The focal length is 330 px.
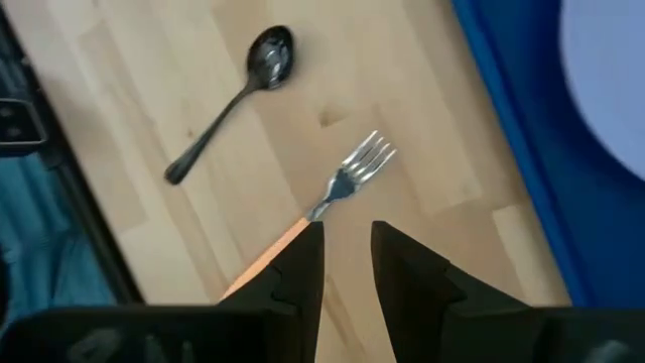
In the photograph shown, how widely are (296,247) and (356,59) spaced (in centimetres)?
22.0

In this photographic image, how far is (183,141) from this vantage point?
30.6 centimetres

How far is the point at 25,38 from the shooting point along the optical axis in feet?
1.077

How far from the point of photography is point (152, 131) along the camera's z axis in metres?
0.311

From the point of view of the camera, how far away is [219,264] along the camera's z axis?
1.036ft

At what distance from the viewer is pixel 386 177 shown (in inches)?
10.75

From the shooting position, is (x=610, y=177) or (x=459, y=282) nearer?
(x=459, y=282)

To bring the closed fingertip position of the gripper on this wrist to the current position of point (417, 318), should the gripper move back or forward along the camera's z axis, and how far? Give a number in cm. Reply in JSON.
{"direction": "back", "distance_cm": 3.9}

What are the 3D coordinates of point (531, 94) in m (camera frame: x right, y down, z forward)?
(0.156, -0.065, 0.242)

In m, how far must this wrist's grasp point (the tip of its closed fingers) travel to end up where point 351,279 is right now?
0.195

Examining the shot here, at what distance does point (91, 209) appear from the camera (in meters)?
0.336

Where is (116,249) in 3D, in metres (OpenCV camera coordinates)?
(-0.215, 0.071, 0.338)

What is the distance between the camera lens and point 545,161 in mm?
245

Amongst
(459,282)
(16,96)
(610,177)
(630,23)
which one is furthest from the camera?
(16,96)

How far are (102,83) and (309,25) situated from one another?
0.212 m

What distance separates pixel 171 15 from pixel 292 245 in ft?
0.973

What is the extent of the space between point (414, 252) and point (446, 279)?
1.4 centimetres

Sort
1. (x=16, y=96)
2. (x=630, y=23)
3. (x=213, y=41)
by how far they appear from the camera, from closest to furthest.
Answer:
(x=630, y=23) → (x=213, y=41) → (x=16, y=96)

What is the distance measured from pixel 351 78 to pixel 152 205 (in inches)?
8.93

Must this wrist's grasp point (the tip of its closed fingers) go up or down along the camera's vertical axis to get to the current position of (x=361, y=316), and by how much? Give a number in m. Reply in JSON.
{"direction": "down", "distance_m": 0.102}

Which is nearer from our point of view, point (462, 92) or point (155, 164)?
point (462, 92)

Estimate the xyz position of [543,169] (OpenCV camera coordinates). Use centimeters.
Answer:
(16.8, -0.9, 24.6)

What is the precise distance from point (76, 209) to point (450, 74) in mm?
383

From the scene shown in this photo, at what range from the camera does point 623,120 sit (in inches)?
8.10

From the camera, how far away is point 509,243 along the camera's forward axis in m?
0.261

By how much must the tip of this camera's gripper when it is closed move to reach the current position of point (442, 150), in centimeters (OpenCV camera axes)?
(8.6, -4.3, 15.3)
